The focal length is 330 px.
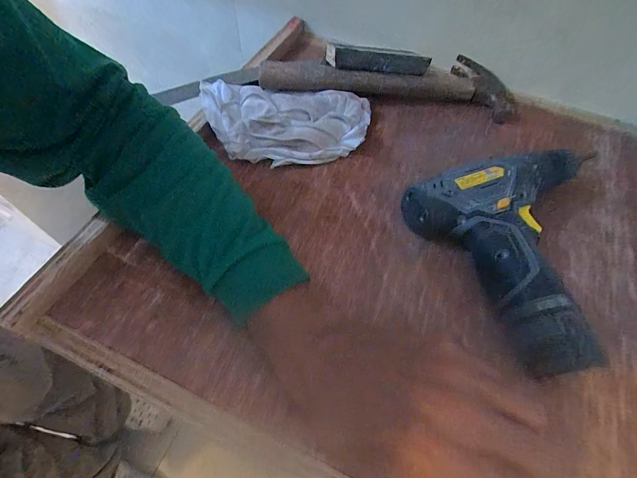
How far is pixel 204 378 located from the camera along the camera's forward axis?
9.54 inches

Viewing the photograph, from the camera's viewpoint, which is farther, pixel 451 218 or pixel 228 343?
pixel 451 218

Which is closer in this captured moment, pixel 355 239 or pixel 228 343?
pixel 228 343

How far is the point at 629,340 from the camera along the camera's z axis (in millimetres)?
274

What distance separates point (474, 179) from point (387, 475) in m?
0.245

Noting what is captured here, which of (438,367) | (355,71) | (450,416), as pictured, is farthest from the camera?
(355,71)

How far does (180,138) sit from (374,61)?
0.274 metres

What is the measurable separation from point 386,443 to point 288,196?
0.234 meters

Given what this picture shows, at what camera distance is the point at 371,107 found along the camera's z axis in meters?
0.400

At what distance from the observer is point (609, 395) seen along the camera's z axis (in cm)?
25.0

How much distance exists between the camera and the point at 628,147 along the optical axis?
422 mm

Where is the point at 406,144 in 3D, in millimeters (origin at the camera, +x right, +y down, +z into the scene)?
(109, -117, 404)

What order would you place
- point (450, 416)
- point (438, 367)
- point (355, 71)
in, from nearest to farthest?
point (450, 416) → point (438, 367) → point (355, 71)

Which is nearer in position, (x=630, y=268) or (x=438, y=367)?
(x=438, y=367)

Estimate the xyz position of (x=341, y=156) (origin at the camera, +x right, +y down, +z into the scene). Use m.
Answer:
(0.026, -0.094, 0.370)

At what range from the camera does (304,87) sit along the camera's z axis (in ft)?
1.328

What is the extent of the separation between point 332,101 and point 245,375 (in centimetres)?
30.5

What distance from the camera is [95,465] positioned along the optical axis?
0.807 m

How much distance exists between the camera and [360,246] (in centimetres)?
31.0

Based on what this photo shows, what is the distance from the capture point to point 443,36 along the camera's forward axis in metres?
0.552

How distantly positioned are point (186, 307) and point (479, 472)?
225mm

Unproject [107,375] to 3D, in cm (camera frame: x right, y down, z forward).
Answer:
(-15.5, 10.0, 24.0)

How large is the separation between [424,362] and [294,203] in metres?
0.198
